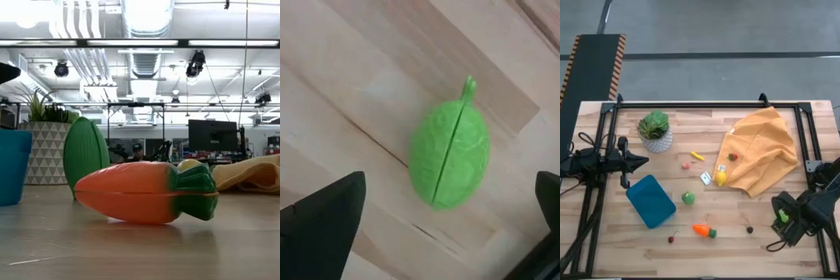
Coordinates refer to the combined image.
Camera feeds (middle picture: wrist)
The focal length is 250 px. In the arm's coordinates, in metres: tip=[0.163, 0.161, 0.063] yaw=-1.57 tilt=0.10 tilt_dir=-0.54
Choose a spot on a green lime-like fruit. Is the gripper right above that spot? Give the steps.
Green lime-like fruit: pixel (450, 152)
Spot straight below the gripper: (450, 156)
Offset right in the picture ≈ 0.000 m
Offset up in the picture ≈ 0.002 m
Picture right, in the arm's axes = (cos(yaw), sin(yaw)) = (cos(-1.57), sin(-1.57)) = (0.001, -1.000)
Picture up, in the arm's axes = (-sin(yaw), cos(yaw)) = (1.000, 0.001)
Move = offset right · picture right + offset up · picture up = 0.000 · (0.001, -1.000) + 0.002 · (1.000, 0.001) = (0.002, 0.000) m
Goal = tip + move = (0.163, 0.161) + (0.002, 0.000) = (0.165, 0.161) m
Length of the move = √(0.002² + 0.000²) = 0.002 m
Lined up (within 0.02 m)? 0.002 < 0.02, so yes
